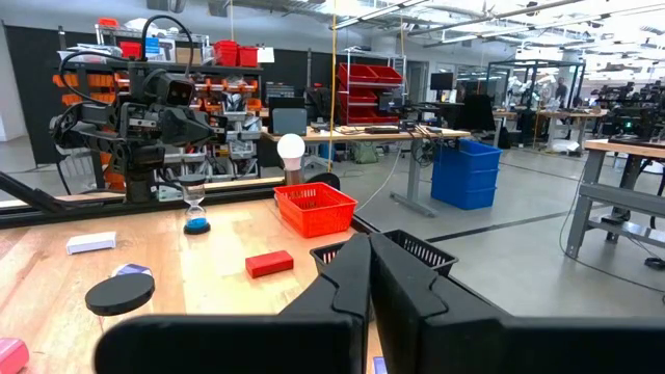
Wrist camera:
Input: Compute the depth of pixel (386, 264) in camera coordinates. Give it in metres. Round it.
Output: I'd say 0.08 m.
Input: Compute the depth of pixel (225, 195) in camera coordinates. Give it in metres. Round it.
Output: I'd say 0.75 m.
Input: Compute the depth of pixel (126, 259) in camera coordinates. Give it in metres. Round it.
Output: I'd say 0.50 m.
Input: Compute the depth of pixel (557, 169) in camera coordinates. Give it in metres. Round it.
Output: I'd say 4.71 m.
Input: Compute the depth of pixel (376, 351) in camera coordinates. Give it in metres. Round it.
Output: I'd say 0.33 m.
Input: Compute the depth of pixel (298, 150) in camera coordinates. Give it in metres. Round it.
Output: I'd say 0.71 m.
